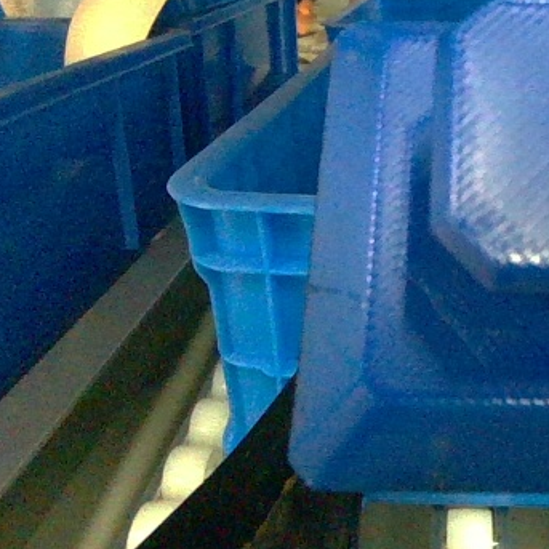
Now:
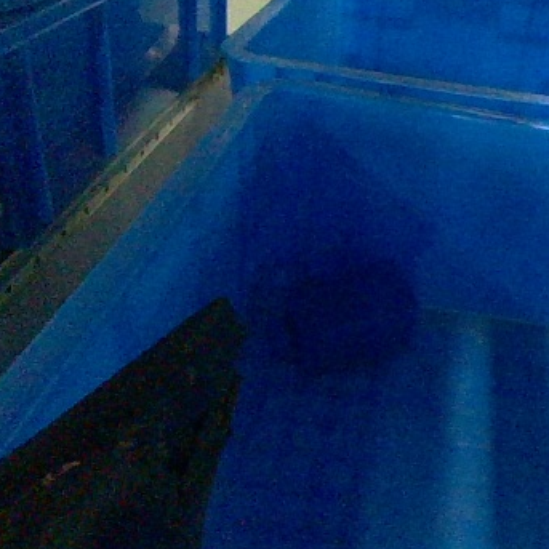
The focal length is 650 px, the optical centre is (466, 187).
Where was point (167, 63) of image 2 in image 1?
[265, 79]
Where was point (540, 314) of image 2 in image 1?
out of view
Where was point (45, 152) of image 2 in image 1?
[210, 114]
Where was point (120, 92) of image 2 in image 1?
[243, 89]
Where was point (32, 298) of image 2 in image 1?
hidden
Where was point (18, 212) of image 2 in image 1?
[200, 148]
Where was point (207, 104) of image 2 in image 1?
hidden
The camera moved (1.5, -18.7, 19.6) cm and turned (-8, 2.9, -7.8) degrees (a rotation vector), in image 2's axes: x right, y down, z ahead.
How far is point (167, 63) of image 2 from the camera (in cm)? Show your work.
Match in image 1: (265, 79)
Lens distortion: small
With the camera's turn undone = (265, 79) rotated by (8, -2.9, 7.8) degrees = (244, -50)
Disparity in y = -50 - 63 = -113 px
Pixels from centre = -50 - 187 = -237 px
Depth = (focal length * move down - pixels from centre * move ahead) / disparity = (650 * (-18.7) - (-237) * 19.6) / (-113) = (-12155 - (-4645.2)) / (-113) = -7509.8 / (-113) = 66.5 cm
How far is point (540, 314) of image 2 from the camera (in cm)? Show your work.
Match in image 1: out of view, so can't triangulate
Depth ≈ 47.5 cm
